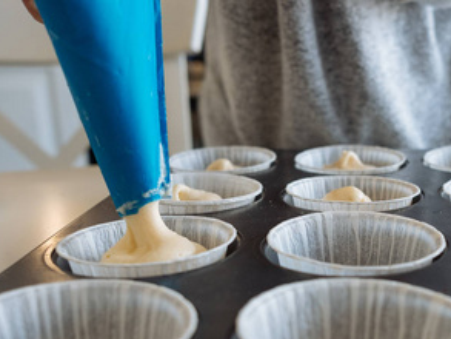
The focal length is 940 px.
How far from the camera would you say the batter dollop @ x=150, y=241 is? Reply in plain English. Maybe 360 millimetres.
